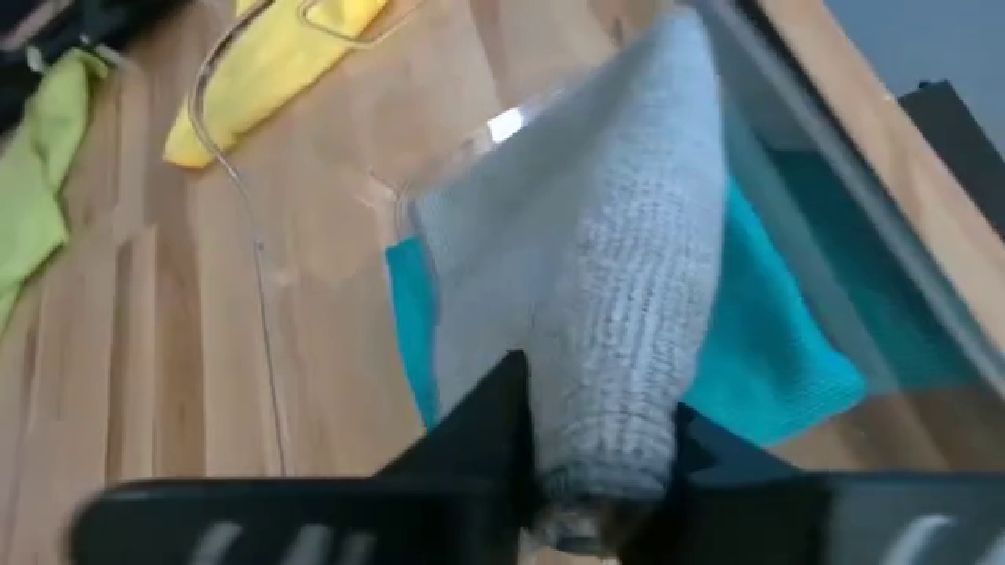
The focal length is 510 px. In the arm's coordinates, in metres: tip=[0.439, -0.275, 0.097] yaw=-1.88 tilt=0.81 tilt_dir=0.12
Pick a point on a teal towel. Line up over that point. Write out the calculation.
Teal towel: at (787, 346)
Going straight down, the gripper lands at: (641, 416)
Error right in the image ≈ 0.051 m
Error up in the image ≈ 0.016 m
Image right, in the arm's axes = (cos(yaw), sin(yaw)) = (cos(-1.88), sin(-1.88)) = (-0.304, -0.953)
Image up, in the arm's axes = (-sin(yaw), cos(yaw)) = (0.953, -0.304)
Move = error right × image right + error up × image up = 0.051 × (-0.304, -0.953) + 0.016 × (0.953, -0.304) = (0.000, -0.053) m
New position = tip + move = (0.439, -0.275) + (0.000, -0.053) = (0.439, -0.328) m
Length of the move = √(0.000² + (-0.053)²) = 0.053 m
Lined up already (within 0.02 m)? 0.053 ≥ 0.02, so no
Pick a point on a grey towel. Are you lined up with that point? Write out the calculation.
Grey towel: at (621, 391)
Going straight down, the gripper lands at: (641, 416)
Error right in the image ≈ 0.020 m (measured parallel to the ground, though from here the point appears left of the landing spot)
Error up in the image ≈ -0.009 m (measured parallel to the ground, though from here the point appears above the landing spot)
Image right, in the arm's axes = (cos(yaw), sin(yaw)) = (cos(-1.88), sin(-1.88)) = (-0.304, -0.953)
Image up, in the arm's axes = (-sin(yaw), cos(yaw)) = (0.953, -0.304)
Move = error right × image right + error up × image up = 0.020 × (-0.304, -0.953) + (-0.009) × (0.953, -0.304) = (-0.015, -0.016) m
New position = tip + move = (0.439, -0.275) + (-0.015, -0.016) = (0.424, -0.291) m
Length of the move = √((-0.015)² + (-0.016)²) = 0.022 m
Lined up (within 0.02 m)? 0.022 ≥ 0.02, so no
